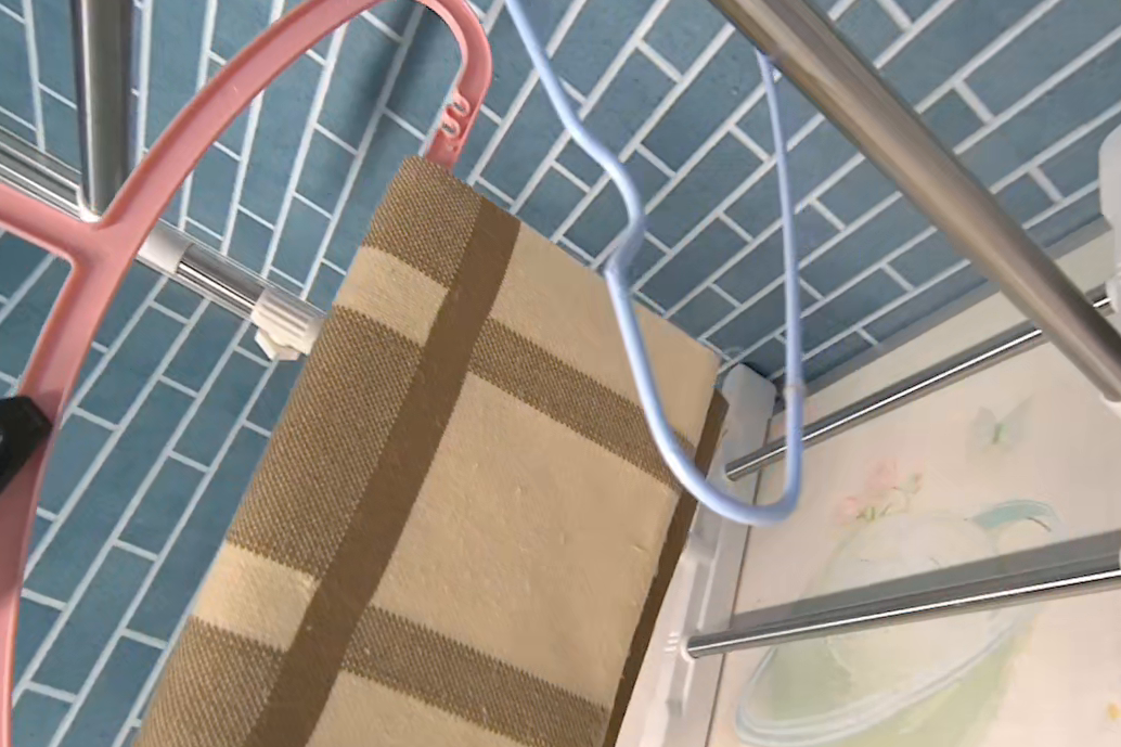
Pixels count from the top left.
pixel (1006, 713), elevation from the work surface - 0.0 cm
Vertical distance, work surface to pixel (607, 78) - 29.8 cm
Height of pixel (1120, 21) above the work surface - 9.7 cm
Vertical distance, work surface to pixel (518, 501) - 26.2 cm
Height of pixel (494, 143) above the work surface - 34.1 cm
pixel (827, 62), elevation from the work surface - 27.4 cm
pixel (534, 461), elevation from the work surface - 26.2 cm
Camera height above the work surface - 36.4 cm
